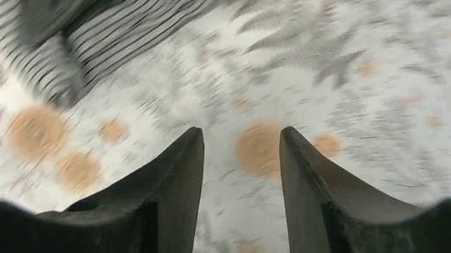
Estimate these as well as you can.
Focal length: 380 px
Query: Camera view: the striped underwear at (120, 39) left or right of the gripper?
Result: Left.
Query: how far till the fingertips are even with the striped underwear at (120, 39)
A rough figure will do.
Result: 15 cm.
